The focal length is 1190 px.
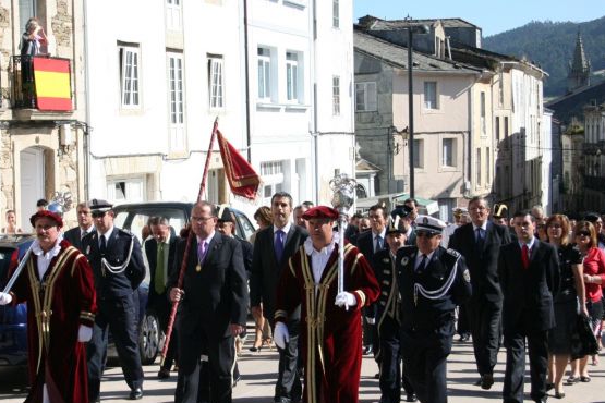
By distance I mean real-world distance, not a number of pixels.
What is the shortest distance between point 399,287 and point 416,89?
43.7 metres

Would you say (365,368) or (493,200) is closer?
(365,368)

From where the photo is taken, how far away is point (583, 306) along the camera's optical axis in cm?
1171

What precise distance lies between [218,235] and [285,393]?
1.66 meters

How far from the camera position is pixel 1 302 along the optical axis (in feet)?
31.7

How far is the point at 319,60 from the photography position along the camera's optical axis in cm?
3657

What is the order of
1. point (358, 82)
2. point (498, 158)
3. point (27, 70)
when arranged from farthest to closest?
point (498, 158) > point (358, 82) > point (27, 70)

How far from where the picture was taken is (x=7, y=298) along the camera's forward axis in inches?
381

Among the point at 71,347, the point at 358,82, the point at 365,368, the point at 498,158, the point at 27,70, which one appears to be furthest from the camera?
the point at 498,158

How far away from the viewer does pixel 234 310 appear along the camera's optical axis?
9.84m

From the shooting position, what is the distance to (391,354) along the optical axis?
11037 millimetres

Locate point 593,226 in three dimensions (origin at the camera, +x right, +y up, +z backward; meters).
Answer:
(3.26, -0.28, -13.40)

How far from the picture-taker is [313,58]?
117 feet

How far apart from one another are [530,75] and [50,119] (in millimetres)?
53997

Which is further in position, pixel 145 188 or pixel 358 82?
pixel 358 82

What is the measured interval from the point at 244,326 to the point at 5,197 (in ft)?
40.6

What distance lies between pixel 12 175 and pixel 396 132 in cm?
2934

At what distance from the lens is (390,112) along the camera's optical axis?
52.4 meters

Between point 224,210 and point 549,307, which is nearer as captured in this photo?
point 549,307

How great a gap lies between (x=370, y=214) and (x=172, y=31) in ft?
48.4

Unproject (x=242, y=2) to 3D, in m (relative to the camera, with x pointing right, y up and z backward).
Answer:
(-1.52, 5.05, -30.35)

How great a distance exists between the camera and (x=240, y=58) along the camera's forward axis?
30.4m

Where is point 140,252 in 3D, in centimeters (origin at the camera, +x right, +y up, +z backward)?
(-157, -49, -1157)
